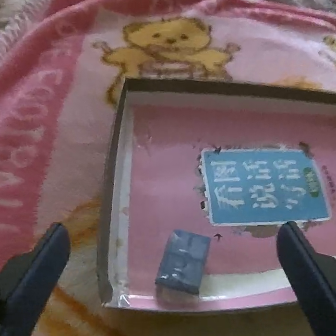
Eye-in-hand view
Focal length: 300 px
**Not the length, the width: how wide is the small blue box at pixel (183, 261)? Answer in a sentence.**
The span of the small blue box at pixel (183, 261) from edge to edge is 3.0 centimetres.

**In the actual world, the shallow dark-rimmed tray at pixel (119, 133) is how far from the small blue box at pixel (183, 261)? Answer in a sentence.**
The distance of the shallow dark-rimmed tray at pixel (119, 133) from the small blue box at pixel (183, 261) is about 13.2 centimetres.

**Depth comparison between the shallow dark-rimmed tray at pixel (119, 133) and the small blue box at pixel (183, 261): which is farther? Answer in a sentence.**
Depth comparison of the shallow dark-rimmed tray at pixel (119, 133) and the small blue box at pixel (183, 261): the farther is the shallow dark-rimmed tray.

